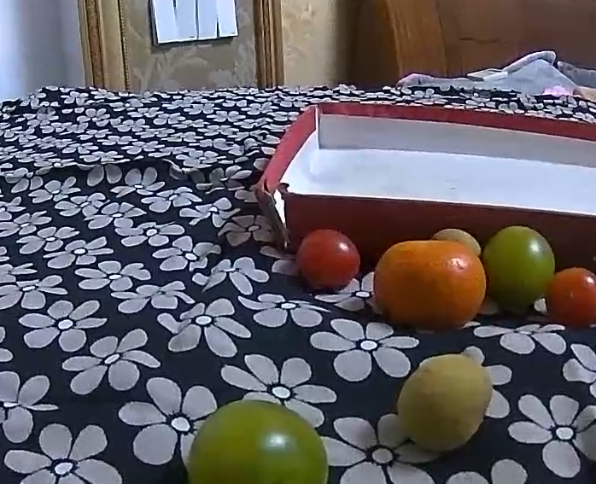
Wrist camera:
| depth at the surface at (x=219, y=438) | 0.143 meters |
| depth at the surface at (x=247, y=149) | 0.484 meters |
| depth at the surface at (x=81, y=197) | 0.410 meters |
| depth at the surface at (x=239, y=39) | 1.183 meters |
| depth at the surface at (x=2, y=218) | 0.382 meters |
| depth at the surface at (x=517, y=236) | 0.266 meters |
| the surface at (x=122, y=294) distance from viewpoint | 0.264 meters |
